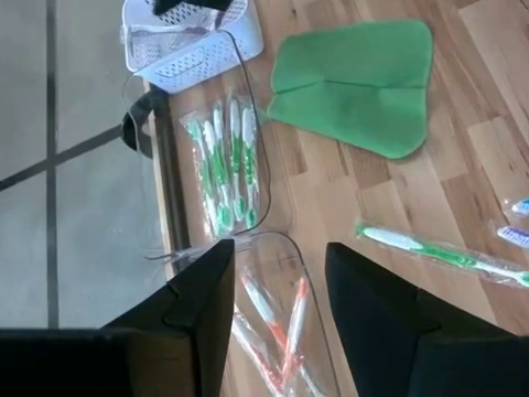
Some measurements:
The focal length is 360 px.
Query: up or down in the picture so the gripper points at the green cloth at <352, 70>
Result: up
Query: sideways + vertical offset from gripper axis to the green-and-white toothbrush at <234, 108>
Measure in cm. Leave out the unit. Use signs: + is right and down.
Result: [-3.4, -0.7]
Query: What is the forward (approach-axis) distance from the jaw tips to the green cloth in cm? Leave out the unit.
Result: 37.5
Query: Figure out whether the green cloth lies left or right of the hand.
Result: right
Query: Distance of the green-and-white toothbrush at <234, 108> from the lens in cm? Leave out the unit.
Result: 49.9
